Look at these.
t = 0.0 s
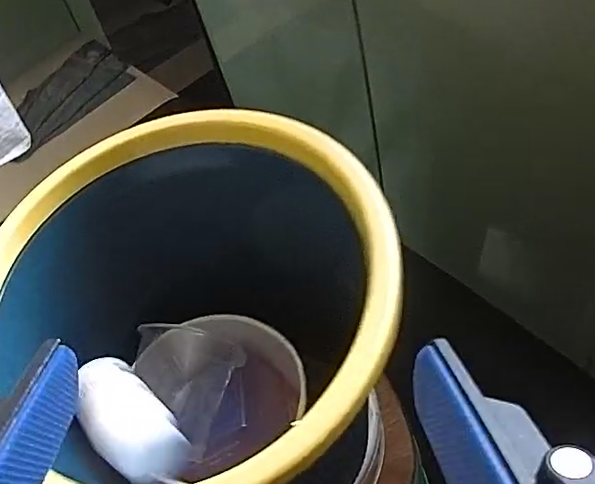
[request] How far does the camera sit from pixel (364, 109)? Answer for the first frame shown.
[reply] About 0.755m
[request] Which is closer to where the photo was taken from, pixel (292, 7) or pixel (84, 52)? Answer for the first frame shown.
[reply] Pixel (292, 7)
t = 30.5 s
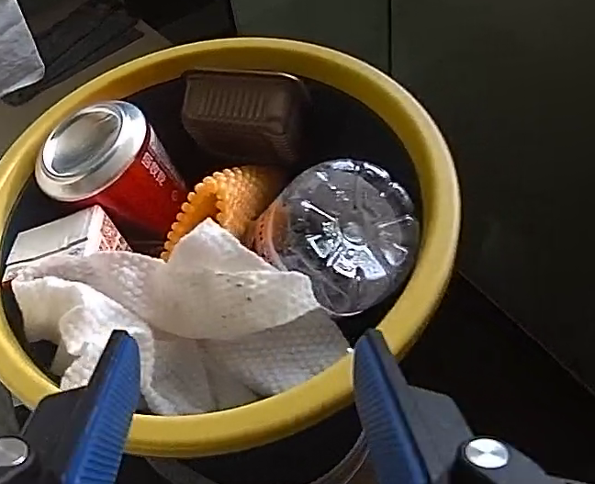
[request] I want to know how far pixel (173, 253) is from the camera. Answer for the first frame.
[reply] About 0.376m
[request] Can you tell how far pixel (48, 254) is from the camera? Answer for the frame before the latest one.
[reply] About 0.324m
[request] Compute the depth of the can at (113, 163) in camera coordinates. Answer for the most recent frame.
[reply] About 0.253m
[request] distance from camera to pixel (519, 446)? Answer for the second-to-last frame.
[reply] About 0.082m
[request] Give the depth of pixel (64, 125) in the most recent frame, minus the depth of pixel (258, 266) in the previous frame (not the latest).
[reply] -0.103m
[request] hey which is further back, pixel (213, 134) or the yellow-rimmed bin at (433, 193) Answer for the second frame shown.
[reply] Pixel (213, 134)
